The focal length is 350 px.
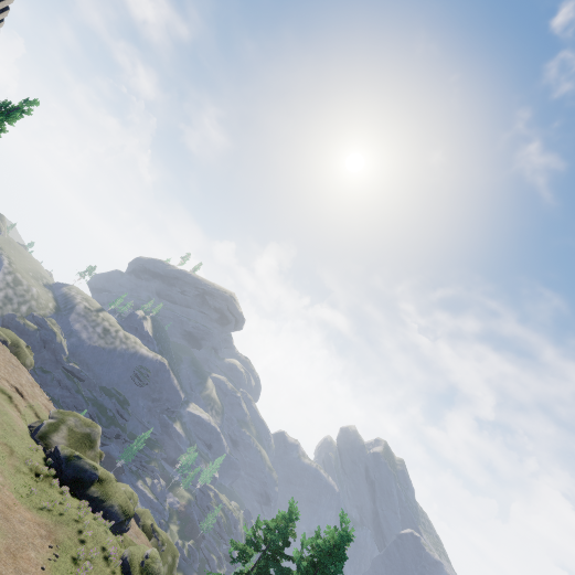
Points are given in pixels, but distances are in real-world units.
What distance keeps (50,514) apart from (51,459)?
33.6 ft

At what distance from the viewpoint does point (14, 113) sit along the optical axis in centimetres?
1130

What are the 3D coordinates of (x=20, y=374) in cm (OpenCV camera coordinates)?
(-4599, 1467, 6050)

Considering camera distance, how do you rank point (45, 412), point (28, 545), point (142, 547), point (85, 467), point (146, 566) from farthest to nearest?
point (45, 412) > point (85, 467) > point (142, 547) > point (146, 566) > point (28, 545)

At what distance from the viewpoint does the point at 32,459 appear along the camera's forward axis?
33716 mm

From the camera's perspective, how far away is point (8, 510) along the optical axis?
24710 millimetres

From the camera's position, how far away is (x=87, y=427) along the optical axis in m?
45.2

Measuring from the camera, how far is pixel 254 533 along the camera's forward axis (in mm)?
27714

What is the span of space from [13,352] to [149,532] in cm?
4149

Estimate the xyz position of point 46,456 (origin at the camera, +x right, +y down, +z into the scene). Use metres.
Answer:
(-25.66, 17.74, 37.93)

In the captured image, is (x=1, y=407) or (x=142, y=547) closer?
(x=142, y=547)

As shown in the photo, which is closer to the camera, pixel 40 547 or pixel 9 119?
pixel 9 119

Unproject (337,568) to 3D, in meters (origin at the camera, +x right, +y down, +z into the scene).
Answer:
(3.12, 17.94, 23.68)

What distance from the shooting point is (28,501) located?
91.0 ft

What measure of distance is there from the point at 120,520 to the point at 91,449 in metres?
13.4

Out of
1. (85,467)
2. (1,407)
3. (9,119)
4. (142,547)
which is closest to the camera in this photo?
(9,119)

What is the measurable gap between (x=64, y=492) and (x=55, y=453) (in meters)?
6.43

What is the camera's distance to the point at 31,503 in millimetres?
27740

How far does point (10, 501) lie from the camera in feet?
84.9

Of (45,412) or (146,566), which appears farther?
(45,412)

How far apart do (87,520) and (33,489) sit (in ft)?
17.9

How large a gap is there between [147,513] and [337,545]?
46.2 m

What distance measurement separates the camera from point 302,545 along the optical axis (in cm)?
2517
